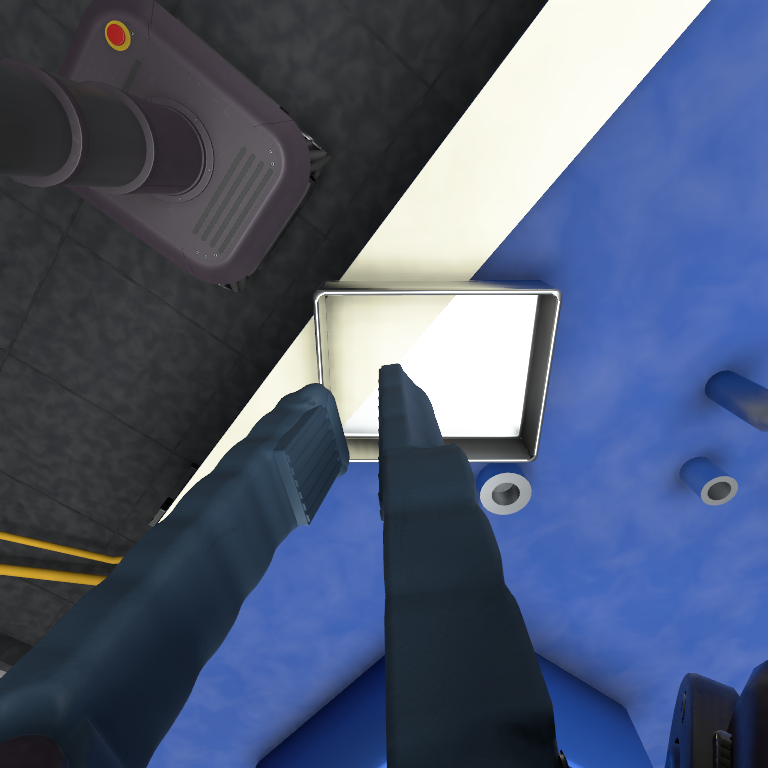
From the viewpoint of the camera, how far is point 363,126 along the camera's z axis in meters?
1.09

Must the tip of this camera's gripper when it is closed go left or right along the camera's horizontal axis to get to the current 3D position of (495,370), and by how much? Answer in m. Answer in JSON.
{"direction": "right", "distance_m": 0.084}

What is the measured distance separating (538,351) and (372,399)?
0.419 ft

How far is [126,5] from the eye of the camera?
85.6 centimetres

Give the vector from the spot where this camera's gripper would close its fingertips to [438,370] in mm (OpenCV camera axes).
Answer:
(41, -19, 143)

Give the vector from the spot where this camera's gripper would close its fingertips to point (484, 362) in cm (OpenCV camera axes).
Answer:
(7.5, -2.5, 14.0)

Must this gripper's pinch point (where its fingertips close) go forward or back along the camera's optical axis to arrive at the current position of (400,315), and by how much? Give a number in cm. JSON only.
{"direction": "forward", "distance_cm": 12.4}

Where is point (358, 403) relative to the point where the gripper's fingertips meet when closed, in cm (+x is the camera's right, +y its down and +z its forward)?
(-2.0, 0.6, 15.2)

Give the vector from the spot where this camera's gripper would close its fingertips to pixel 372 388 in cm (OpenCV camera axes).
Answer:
(-0.9, -0.5, 14.7)

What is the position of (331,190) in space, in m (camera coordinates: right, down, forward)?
(-0.135, -0.498, 1.144)

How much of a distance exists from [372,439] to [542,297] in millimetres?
166

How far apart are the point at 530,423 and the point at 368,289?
0.16m

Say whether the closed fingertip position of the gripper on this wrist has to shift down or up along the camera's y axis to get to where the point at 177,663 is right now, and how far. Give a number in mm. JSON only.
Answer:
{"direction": "down", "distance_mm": 54}

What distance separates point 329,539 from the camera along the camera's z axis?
0.41 m

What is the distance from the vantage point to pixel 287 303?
4.137 feet

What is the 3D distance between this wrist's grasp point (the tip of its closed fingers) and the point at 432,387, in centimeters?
15.3

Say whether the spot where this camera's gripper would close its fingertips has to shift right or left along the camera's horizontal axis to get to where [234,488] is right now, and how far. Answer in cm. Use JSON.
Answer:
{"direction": "left", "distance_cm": 4.3}

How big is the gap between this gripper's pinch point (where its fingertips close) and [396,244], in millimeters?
147

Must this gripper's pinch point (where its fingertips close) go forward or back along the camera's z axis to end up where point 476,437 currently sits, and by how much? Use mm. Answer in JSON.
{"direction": "forward", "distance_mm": 165}

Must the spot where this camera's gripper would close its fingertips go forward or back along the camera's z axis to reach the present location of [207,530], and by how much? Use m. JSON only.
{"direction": "back", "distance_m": 0.080}
